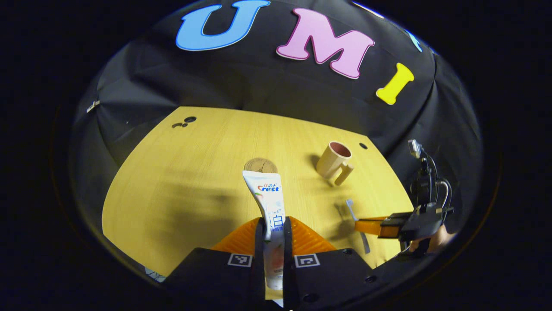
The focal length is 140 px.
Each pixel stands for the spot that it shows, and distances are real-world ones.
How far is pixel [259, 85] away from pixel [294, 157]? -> 35.9 cm
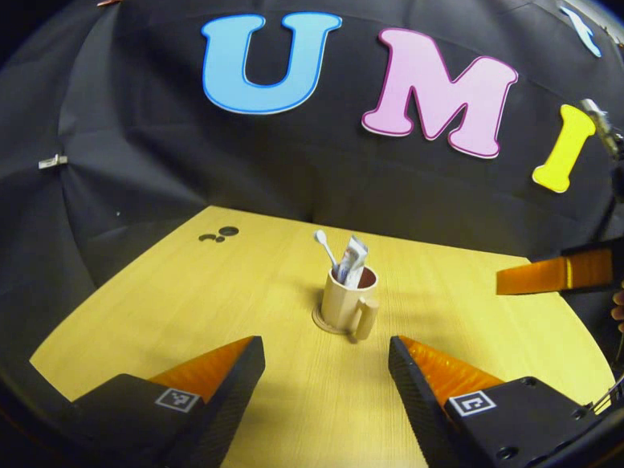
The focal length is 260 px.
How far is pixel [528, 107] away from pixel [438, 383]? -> 75.0 cm
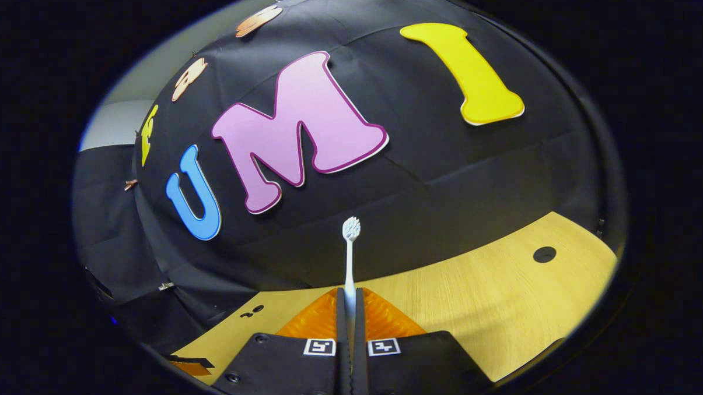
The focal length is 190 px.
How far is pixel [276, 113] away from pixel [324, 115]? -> 10.3 cm
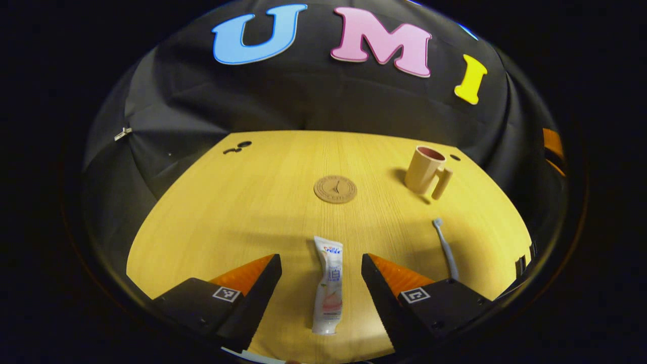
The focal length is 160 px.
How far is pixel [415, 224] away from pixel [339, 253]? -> 15.9 cm
